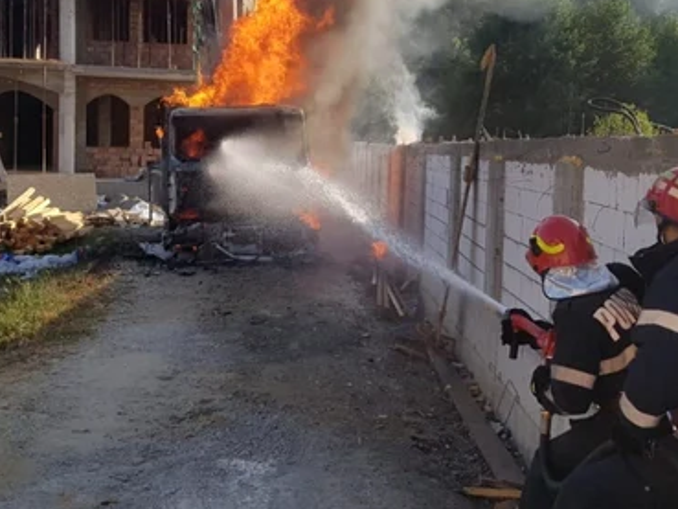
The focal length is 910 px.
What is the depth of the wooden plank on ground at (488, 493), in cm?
502.3
